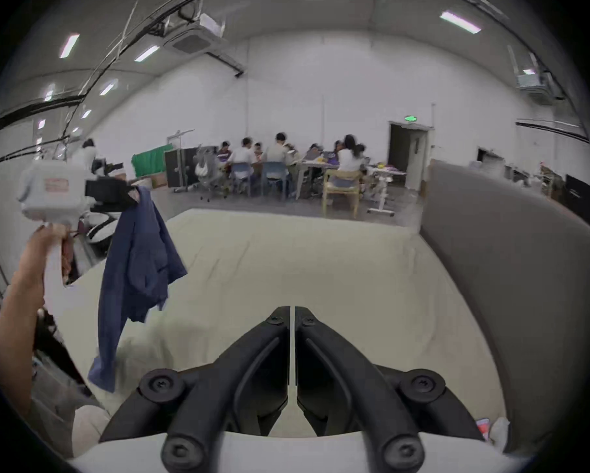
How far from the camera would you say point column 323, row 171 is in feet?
14.6
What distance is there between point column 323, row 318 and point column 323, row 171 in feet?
14.3
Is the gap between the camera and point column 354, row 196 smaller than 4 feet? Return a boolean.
False
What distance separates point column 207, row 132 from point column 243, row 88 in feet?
7.1
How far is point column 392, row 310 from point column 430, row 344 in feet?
0.6
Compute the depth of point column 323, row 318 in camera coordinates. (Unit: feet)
1.8
